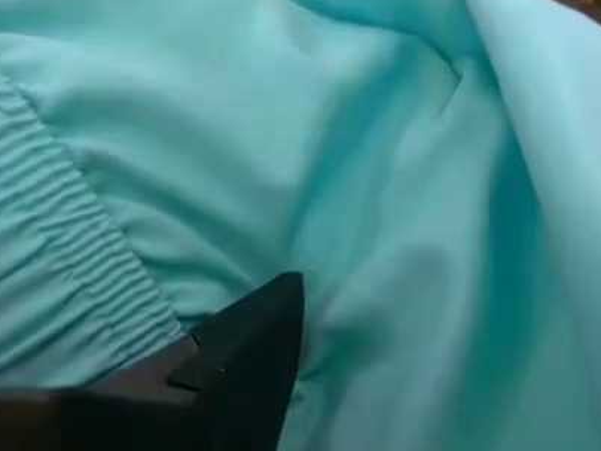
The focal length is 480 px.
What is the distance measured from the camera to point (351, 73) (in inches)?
5.08

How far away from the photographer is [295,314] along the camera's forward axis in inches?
3.75

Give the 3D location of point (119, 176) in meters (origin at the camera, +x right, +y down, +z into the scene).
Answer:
(-0.046, -0.013, 0.131)

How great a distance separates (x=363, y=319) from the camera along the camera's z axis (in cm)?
11.3

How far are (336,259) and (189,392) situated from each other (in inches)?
2.69

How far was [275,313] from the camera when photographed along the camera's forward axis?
0.085 meters

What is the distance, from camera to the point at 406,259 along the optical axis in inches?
4.40

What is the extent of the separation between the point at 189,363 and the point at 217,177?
0.225ft

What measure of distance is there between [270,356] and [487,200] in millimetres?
63

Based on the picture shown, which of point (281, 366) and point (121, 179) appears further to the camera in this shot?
point (121, 179)

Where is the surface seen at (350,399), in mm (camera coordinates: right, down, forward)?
(12, 40, 112)

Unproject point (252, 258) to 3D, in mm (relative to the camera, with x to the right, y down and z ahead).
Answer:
(-12, 9, 131)

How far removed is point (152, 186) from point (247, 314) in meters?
0.060

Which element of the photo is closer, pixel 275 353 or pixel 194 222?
pixel 275 353

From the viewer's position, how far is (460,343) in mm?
102

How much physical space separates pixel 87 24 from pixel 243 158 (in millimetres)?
64

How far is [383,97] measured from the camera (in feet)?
0.423

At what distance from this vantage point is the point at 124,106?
134 millimetres

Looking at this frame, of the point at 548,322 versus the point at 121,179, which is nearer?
the point at 548,322

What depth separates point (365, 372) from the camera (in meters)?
0.112
